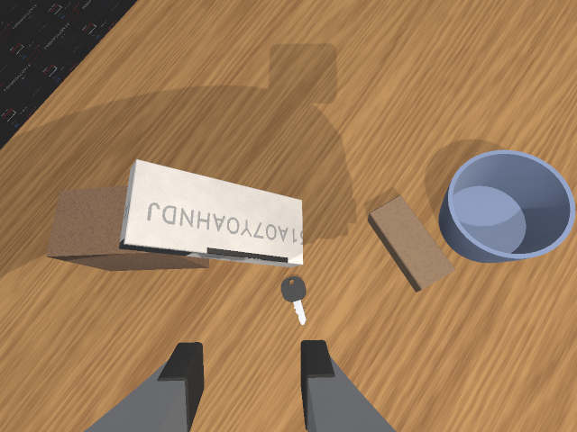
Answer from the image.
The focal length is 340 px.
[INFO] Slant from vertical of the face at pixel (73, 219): 90 deg
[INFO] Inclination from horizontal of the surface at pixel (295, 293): 0 deg
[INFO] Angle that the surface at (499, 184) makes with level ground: 81 deg
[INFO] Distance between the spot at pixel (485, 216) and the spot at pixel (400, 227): 7 cm
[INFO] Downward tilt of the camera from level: 70 deg
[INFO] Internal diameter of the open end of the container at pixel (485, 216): 7 cm
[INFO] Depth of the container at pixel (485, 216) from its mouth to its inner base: 4 cm
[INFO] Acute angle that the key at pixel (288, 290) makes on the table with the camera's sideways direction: 75 deg
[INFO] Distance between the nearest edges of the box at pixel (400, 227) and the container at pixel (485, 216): 1 cm
